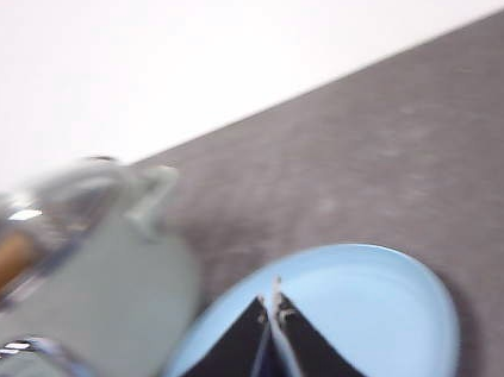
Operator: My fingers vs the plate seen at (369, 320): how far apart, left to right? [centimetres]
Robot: 6.5cm right
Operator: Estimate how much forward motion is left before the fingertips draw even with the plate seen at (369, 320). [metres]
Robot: 0.187m
